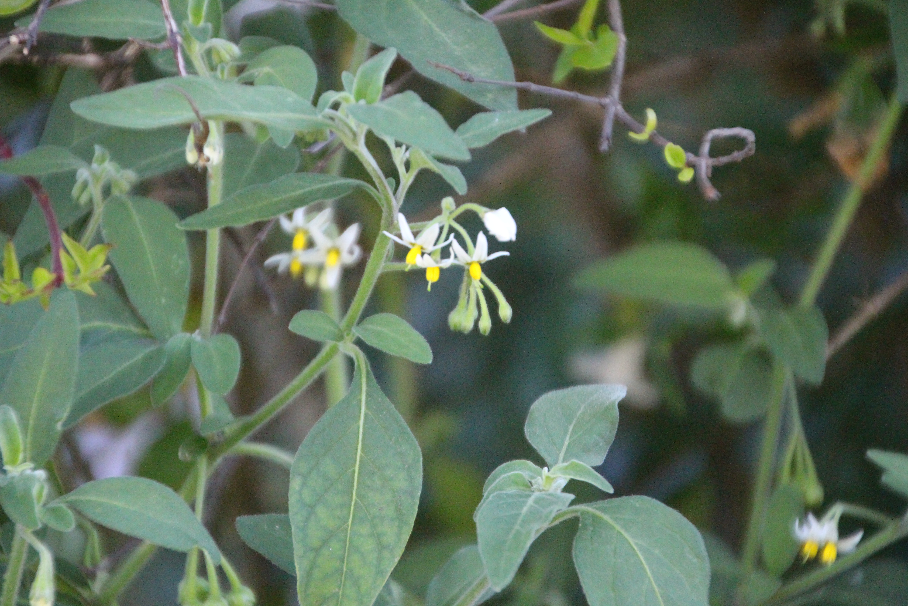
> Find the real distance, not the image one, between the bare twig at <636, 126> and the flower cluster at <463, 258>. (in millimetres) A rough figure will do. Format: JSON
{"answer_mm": 44}
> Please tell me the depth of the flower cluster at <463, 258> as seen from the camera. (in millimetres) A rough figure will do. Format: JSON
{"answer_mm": 248}
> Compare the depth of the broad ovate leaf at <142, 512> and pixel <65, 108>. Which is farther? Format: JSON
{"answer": "pixel <65, 108>"}
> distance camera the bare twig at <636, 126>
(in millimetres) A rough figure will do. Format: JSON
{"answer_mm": 259}
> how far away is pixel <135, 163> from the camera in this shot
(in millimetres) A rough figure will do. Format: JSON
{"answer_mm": 281}
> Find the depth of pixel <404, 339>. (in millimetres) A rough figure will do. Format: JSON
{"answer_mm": 241}
